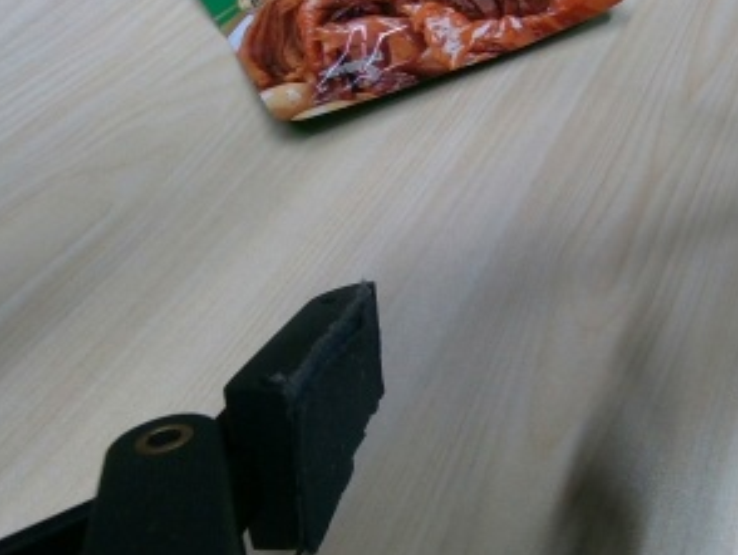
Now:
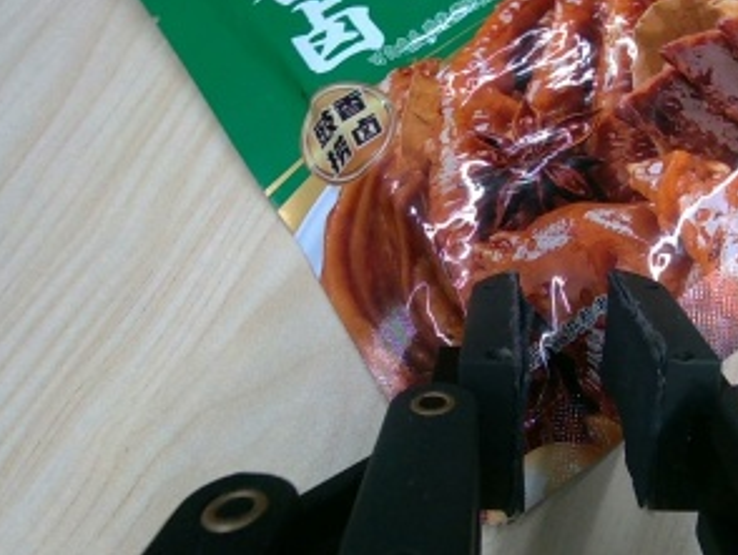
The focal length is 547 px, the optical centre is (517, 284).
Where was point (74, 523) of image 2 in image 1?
[67, 141]
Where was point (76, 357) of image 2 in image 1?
[81, 80]
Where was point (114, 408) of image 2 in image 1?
[100, 99]
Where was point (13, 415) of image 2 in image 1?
[37, 100]
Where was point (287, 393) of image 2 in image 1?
[204, 96]
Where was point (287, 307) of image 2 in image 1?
[212, 65]
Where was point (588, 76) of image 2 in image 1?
out of view
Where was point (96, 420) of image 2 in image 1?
[88, 104]
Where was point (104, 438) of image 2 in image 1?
[92, 110]
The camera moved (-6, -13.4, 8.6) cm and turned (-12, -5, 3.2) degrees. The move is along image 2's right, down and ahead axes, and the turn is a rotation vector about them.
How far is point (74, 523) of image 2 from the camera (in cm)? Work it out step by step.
Same point in image 1: (67, 141)
Lens distortion: small
With the camera's turn undone = (67, 141) rotated by (12, 5, -3.2) degrees = (103, 50)
Shift in y = 50 - 523 = -473 px
Pixels from centre = 50 - 284 = -234 px
Depth = (focal length * move down - pixels from centre * move ahead) / shift = (547 * (-13.4) - (-234) * 8.6) / (-473) = (-7329.8 - (-2012.4)) / (-473) = -5317.4 / (-473) = 11.2 cm
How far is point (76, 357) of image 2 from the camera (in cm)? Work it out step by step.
Same point in image 1: (81, 80)
Lens distortion: small
With the camera's turn undone = (81, 80) rotated by (12, 5, -3.2) degrees = (102, -19)
Shift in y = -19 - 357 = -376 px
Pixels from centre = -19 - 284 = -303 px
Depth = (focal length * move down - pixels from centre * move ahead) / shift = (547 * (-13.4) - (-303) * 8.6) / (-376) = (-7329.8 - (-2605.8)) / (-376) = -4724 / (-376) = 12.6 cm
